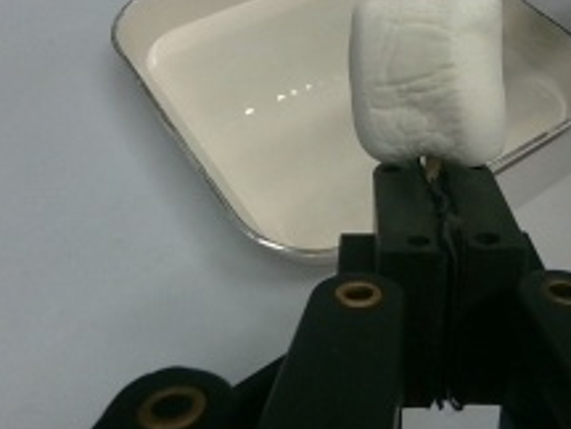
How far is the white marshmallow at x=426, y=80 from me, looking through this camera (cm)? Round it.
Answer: Around 9cm.
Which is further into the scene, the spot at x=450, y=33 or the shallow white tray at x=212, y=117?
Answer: The shallow white tray at x=212, y=117 is further away.
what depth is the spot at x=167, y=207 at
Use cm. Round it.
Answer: 20cm, roughly.
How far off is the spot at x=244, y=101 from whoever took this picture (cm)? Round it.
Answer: Somewhere near 23cm.
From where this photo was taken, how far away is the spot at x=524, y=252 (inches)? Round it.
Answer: Somewhere near 3in.
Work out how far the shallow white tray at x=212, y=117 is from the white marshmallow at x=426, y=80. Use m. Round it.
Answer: It comes to 0.14m.
